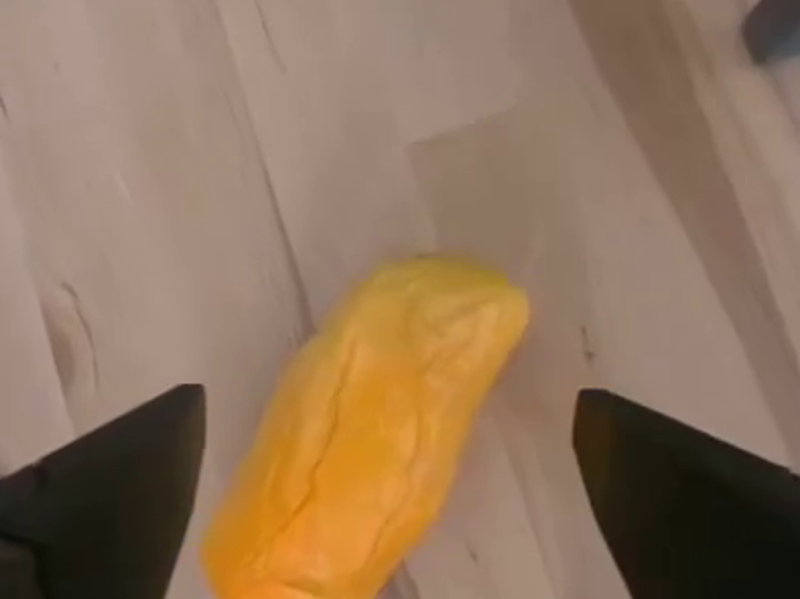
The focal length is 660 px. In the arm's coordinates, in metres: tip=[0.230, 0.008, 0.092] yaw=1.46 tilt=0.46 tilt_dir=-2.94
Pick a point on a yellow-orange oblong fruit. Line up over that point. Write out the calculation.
Yellow-orange oblong fruit: pixel (354, 435)
Spot straight below the gripper: (417, 386)
Offset right in the image ≈ -0.017 m
Offset up in the image ≈ -0.013 m
Image right, in the arm's axes = (cos(yaw), sin(yaw)) = (cos(1.46), sin(1.46)) = (0.111, 0.994)
Image up, in the arm's axes = (-sin(yaw), cos(yaw)) = (-0.994, 0.111)
Move = offset right × image right + offset up × image up = -0.017 × (0.111, 0.994) + (-0.013) × (-0.994, 0.111) = (0.011, -0.018) m
Target = tip + move = (0.230, 0.008) + (0.011, -0.018) = (0.241, -0.010) m
Distance to move = √(0.011² + (-0.018)²) = 0.021 m
Lined up already (within 0.02 m)? 0.021 ≥ 0.02, so no
